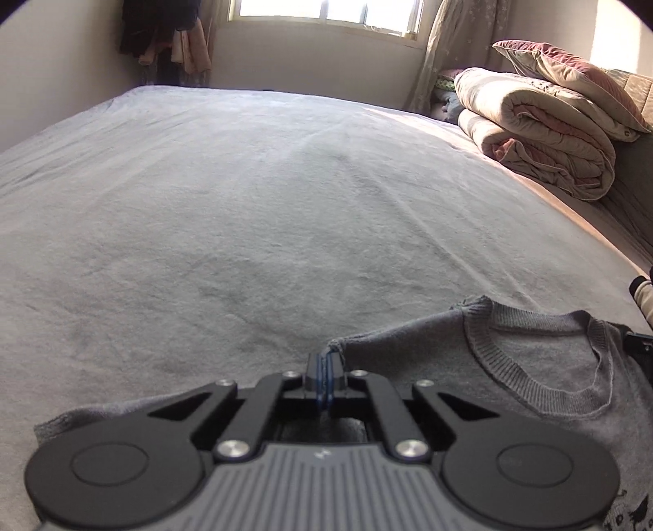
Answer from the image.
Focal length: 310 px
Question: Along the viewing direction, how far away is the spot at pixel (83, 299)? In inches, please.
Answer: The depth is 6.7 inches.

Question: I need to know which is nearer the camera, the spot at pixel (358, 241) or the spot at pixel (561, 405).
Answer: Pretty sure it's the spot at pixel (561, 405).

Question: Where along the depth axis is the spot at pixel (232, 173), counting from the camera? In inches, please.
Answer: 13.9 inches, roughly.

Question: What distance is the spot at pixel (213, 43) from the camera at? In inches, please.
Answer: It's about 63.5 inches away.

